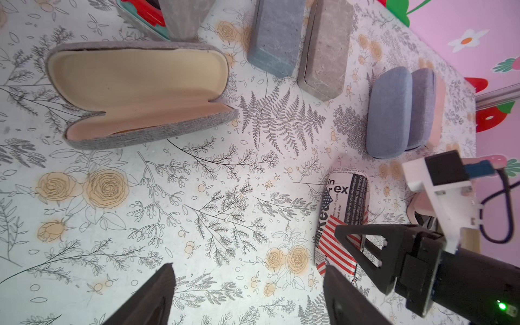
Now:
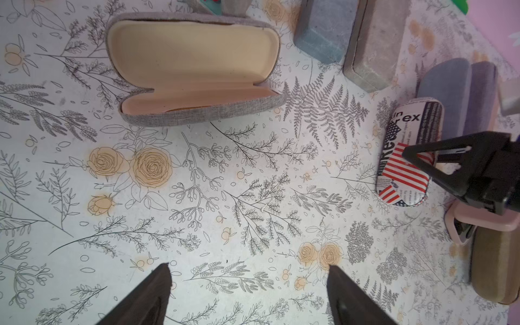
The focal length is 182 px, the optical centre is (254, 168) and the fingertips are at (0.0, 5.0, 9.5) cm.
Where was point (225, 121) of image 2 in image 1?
[183, 137]
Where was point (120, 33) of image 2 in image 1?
[62, 62]
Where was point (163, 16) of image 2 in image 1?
[104, 45]
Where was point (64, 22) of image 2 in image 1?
[7, 52]
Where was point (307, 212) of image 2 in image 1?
[272, 218]
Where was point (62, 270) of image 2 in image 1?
[9, 302]
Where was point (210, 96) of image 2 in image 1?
[162, 115]
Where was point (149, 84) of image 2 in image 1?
[100, 107]
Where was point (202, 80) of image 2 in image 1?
[156, 100]
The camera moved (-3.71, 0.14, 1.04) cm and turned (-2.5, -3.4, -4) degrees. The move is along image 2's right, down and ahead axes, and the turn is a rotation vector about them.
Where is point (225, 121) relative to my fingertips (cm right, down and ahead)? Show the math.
Same point in image 1: (183, 137)
Lens distortion: small
Corrected for the turn = (183, 137) rotated by (2.5, 3.4, 4) degrees = (197, 125)
Parallax in x = 197 − 225 = -28 px
Pixels from centre = 197 − 254 = -57 px
Depth = (focal length × move right − pixels from centre × move ahead) ÷ parallax = (182 × (-3.71) − (-57) × 1.04) ÷ (-28) = (-675.22 − (-59.28)) ÷ (-28) = -615.94 ÷ (-28) = 22.0 cm
Right of the camera ≈ -3.4 cm
Down from the camera ≈ -5.3 cm
From the fingertips = (right, down, depth) − fingertips = (-3.4, -5.3, 22.0) − (0.0, 5.0, 9.5) = (-3.4, -10.3, 12.5) cm
Would the fingertips close on that exact spot? no
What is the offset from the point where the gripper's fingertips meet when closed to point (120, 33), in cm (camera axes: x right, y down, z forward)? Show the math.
Same point in image 1: (62, 62)
Lens distortion: small
Corrected for the turn = (62, 62) rotated by (2.5, 3.4, 4) degrees = (86, 45)
Parallax in x = 86 − 120 = -34 px
Pixels from centre = 86 − 254 = -168 px
Depth = (focal length × move right − pixels from centre × move ahead) ÷ parallax = (182 × (-3.71) − (-168) × 1.04) ÷ (-34) = (-675.22 − (-174.72)) ÷ (-34) = -500.5 ÷ (-34) = 14.7 cm
Right of the camera ≈ -10.8 cm
Down from the camera ≈ -10.2 cm
From the fingertips = (right, down, depth) − fingertips = (-10.8, -10.2, 14.7) − (0.0, 5.0, 9.5) = (-10.8, -15.2, 5.2) cm
Would the fingertips close on that exact spot? no
